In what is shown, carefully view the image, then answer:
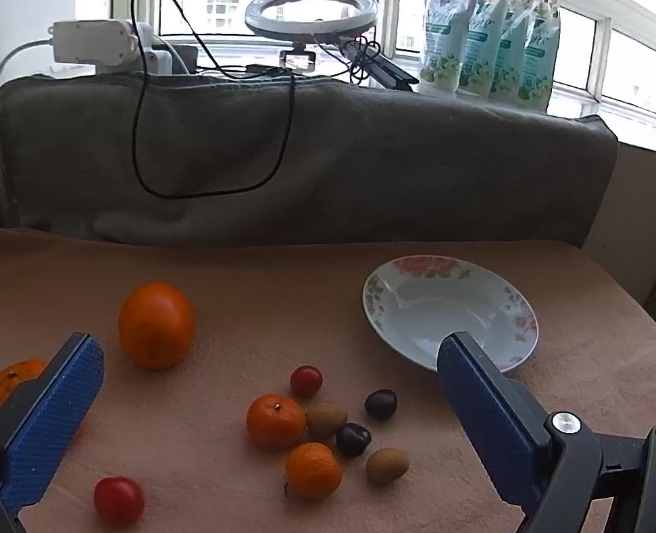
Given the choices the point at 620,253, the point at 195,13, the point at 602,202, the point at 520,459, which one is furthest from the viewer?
the point at 195,13

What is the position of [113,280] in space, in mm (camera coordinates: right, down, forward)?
(-222, 19, 393)

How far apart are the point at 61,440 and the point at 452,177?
46.6 cm

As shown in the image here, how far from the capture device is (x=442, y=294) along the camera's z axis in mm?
436

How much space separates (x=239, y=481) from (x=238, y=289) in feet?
0.697

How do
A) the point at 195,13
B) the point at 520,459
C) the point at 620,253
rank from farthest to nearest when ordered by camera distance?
1. the point at 195,13
2. the point at 620,253
3. the point at 520,459

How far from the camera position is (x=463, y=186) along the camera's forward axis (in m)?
0.480

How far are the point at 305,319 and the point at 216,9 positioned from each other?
1.006 m

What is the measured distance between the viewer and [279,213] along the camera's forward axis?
1.421 feet

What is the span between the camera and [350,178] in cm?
43.1

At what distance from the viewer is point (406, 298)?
42.3cm

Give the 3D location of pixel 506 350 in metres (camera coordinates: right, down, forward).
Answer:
(0.166, 0.081, 0.355)

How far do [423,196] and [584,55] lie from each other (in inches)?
52.62

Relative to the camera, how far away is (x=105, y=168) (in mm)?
390

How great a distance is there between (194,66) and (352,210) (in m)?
0.243

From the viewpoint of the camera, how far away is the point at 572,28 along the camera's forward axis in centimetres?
114.7

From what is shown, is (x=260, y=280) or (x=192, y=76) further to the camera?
(x=260, y=280)

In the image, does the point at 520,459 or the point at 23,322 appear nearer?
the point at 520,459

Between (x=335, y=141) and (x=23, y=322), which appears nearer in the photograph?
(x=23, y=322)

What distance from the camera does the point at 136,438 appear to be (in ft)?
0.835

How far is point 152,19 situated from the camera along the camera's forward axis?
3.005 feet

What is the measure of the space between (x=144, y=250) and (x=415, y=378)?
1.043 ft

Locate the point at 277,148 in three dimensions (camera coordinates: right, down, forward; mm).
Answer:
(-51, -120, 409)
